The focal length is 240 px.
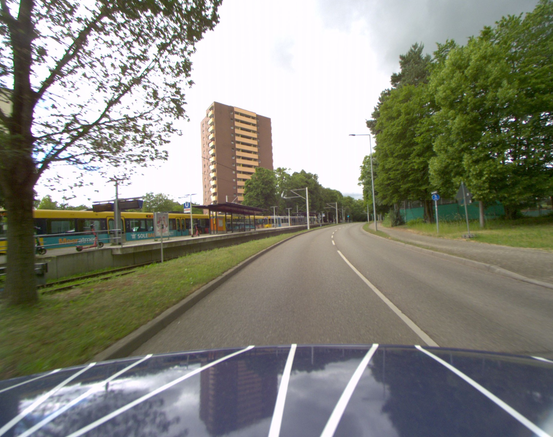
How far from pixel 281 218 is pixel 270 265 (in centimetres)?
4797

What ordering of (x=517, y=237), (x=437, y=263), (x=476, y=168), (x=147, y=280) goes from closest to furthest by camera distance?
(x=147, y=280)
(x=437, y=263)
(x=517, y=237)
(x=476, y=168)

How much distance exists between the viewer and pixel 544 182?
12.3 metres

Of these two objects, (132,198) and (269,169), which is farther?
(269,169)

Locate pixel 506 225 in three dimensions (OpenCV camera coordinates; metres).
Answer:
(16.39, 0.50, 15.87)

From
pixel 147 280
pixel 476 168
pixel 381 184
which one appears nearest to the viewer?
pixel 147 280

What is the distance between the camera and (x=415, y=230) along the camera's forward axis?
19237 millimetres

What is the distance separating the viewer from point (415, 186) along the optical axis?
75.0 feet

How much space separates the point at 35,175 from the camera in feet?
14.5

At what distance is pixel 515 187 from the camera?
13148 mm

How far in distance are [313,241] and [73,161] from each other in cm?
1373

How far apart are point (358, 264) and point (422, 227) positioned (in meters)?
13.4

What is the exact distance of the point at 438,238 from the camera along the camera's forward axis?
534 inches

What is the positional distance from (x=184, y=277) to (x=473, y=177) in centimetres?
1584

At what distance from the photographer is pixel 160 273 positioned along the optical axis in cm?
765

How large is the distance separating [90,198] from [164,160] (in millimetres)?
1860

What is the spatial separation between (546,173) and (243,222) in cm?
2805

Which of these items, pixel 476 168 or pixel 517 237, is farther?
pixel 476 168

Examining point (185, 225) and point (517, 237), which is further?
point (185, 225)

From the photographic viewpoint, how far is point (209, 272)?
24.1 ft

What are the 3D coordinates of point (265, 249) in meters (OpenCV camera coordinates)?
(-0.52, 1.64, 12.81)

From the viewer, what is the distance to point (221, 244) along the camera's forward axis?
74.5ft

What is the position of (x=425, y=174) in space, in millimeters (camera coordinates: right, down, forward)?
(13815, -4056, 21336)
